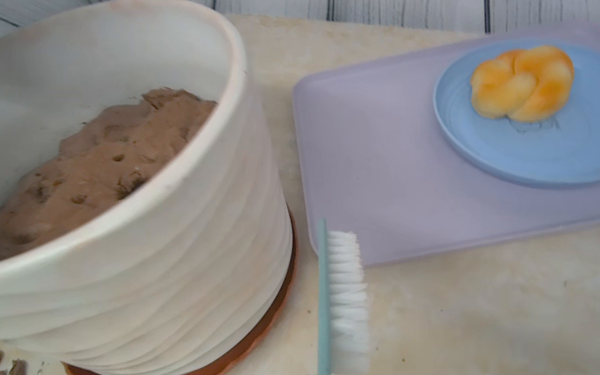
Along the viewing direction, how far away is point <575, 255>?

Around 24.5 cm

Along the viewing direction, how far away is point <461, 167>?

Around 31.1 cm

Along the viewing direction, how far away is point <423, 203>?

Around 29.5 cm

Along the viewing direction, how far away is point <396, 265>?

Around 26.7 cm

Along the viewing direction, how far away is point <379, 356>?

Around 22.9 cm

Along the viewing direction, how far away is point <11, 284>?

Around 12.2 cm

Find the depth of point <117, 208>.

Around 12.5 cm

